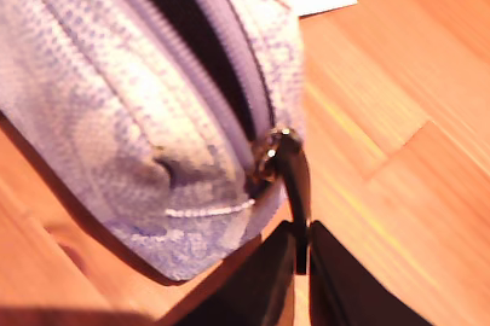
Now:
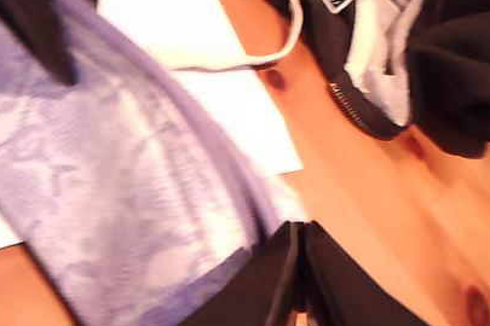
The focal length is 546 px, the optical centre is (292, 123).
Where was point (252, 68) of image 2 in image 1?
out of view
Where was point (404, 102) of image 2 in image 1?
out of view
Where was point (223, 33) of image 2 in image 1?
out of view
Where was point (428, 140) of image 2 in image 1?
out of view
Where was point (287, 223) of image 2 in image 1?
on the gripper
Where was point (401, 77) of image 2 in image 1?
out of view
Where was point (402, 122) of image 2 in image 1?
out of view
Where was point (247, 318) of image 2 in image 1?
on the gripper
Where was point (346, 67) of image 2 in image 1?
out of view
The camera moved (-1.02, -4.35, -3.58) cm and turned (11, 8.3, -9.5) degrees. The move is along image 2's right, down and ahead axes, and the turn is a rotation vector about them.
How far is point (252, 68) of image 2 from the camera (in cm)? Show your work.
Match in image 1: out of view, so can't triangulate
Estimated depth ≈ 32.7 cm
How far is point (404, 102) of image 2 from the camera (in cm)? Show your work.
Match in image 1: out of view, so can't triangulate
Estimated depth ≈ 35.0 cm
